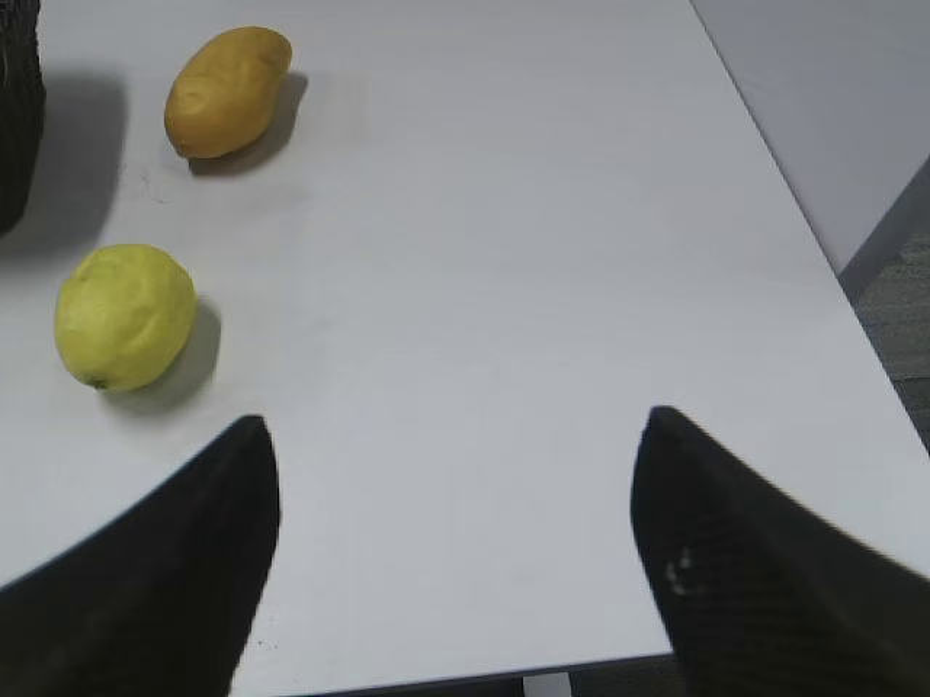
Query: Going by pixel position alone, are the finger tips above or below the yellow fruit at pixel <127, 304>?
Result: below
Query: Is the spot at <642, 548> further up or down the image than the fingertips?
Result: down
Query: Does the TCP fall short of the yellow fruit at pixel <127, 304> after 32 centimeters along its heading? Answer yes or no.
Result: no
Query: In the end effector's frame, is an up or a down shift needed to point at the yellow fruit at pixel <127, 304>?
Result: down
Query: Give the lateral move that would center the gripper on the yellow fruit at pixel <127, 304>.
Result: left by 15.1 centimeters
